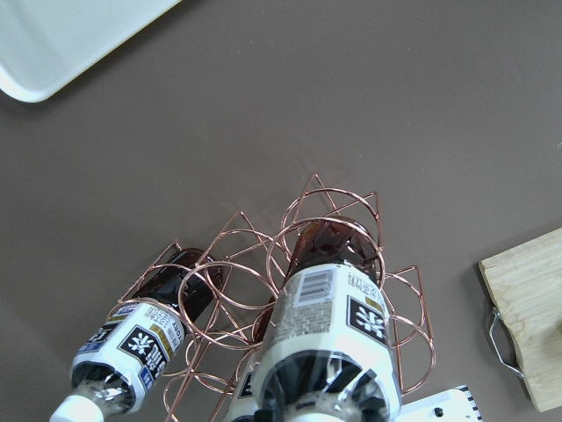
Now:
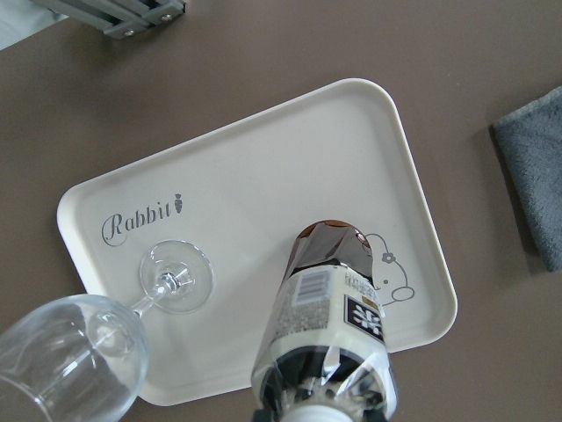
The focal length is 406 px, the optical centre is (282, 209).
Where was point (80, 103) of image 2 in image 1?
out of view
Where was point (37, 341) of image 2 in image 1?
out of view
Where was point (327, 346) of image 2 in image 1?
moved
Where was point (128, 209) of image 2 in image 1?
out of view
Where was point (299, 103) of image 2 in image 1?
out of view
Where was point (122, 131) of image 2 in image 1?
out of view
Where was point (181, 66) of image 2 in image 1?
out of view
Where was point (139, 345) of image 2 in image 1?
out of view
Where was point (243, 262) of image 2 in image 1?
out of view
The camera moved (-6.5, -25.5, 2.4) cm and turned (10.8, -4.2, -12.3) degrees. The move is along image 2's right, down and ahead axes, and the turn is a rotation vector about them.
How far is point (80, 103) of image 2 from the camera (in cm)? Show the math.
Same point in image 1: out of view, so can't triangulate
Depth ≈ 35.1 cm
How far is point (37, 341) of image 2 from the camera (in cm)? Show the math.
Same point in image 1: out of view, so can't triangulate
Depth ≈ 19.6 cm
